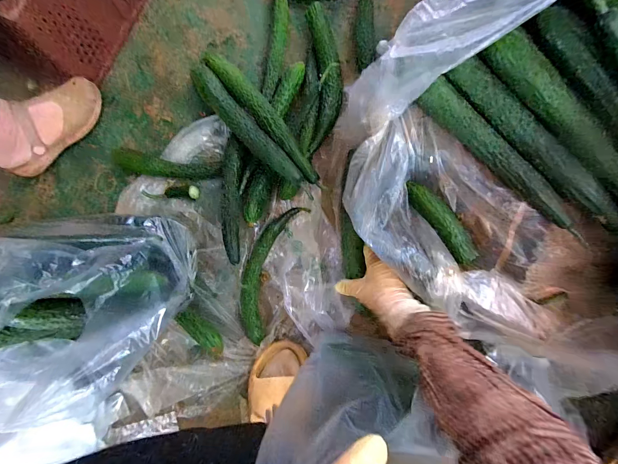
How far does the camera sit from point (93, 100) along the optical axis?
1.870 feet

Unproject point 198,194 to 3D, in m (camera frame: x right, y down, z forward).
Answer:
(-0.212, -0.073, 0.571)

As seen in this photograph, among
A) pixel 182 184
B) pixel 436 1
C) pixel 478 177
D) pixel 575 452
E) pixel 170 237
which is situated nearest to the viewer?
pixel 575 452

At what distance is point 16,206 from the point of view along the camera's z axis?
0.606 metres

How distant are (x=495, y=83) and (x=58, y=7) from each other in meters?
0.708

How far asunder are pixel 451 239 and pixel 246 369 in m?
0.416

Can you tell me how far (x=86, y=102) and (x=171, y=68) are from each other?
0.171 metres

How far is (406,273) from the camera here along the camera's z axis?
1.291ft

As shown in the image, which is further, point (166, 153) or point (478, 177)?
point (166, 153)

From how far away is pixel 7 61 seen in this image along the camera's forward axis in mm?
569

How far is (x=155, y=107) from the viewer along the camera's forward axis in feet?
1.952

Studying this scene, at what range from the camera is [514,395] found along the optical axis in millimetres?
293

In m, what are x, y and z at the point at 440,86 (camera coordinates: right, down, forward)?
(0.165, -0.183, 0.374)

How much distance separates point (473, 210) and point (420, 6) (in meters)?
0.273

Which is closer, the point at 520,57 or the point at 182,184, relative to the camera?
the point at 520,57

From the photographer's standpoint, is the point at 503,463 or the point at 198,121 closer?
the point at 503,463

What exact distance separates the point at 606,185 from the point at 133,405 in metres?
0.814

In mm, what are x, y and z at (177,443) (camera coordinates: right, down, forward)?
(-126, 202, 284)

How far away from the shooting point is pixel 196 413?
54.3 cm

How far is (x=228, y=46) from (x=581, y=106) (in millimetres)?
593

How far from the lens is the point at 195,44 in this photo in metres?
0.607

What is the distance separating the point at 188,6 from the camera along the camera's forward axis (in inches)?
24.28

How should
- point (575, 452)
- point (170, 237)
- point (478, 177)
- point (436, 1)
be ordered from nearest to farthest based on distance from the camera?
point (575, 452) < point (436, 1) < point (478, 177) < point (170, 237)
